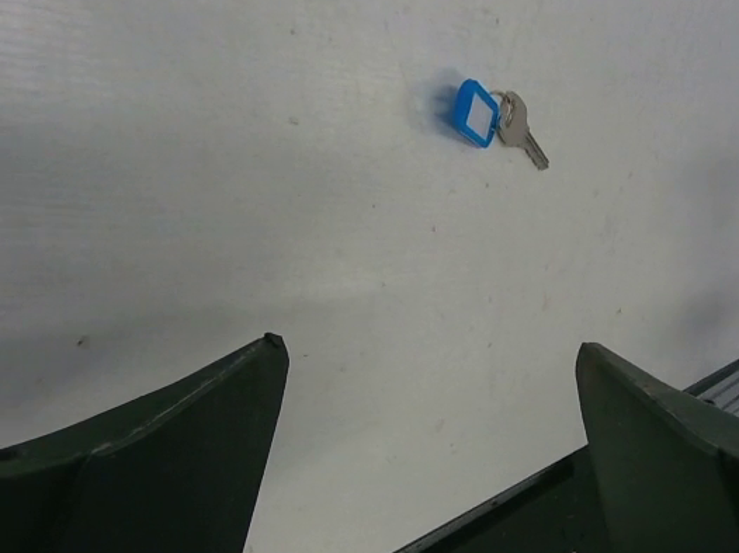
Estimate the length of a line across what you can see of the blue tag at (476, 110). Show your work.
Real span ~ 2.3 cm
Opposite edges: (469, 139), (482, 88)
Apparent span = sqrt((482 - 469)**2 + (139 - 88)**2) = 53 px
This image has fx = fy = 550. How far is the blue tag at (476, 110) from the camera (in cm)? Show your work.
Depth = focal length * real span / apparent span = 550 * 2.3 / 53 = 23.9 cm
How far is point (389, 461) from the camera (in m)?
0.273
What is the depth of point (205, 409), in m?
0.103
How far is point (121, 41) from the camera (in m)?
0.153
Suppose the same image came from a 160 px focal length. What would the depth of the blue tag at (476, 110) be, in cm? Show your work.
Depth = focal length * real span / apparent span = 160 * 2.3 / 53 = 6.9 cm
